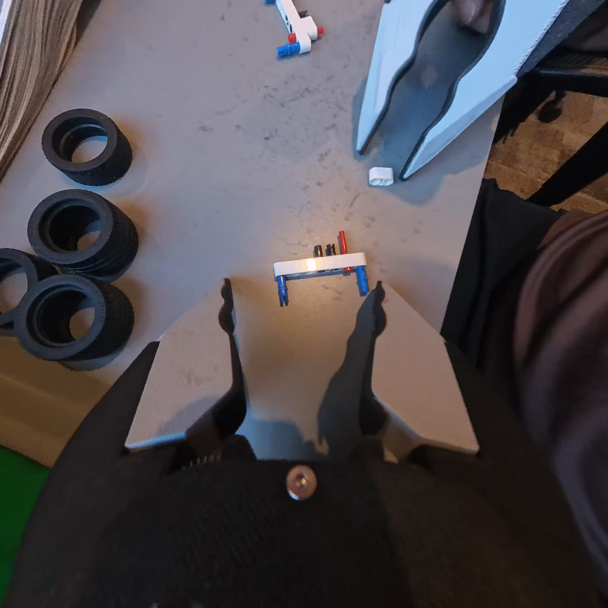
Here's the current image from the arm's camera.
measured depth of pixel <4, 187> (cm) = 15.4
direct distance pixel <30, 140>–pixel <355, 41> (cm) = 23.0
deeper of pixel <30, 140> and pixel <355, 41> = pixel <355, 41>
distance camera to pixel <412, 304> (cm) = 15.6
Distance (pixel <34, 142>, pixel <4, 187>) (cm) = 3.4
